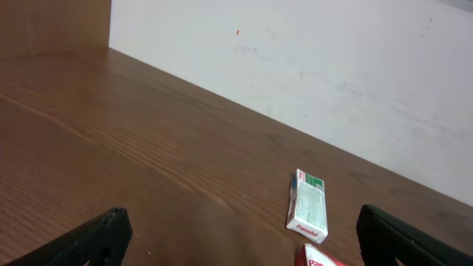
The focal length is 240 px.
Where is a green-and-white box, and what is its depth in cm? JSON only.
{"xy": [307, 211], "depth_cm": 32.7}
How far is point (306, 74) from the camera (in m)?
0.56
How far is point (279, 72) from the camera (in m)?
0.58
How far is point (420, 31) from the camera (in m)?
0.47
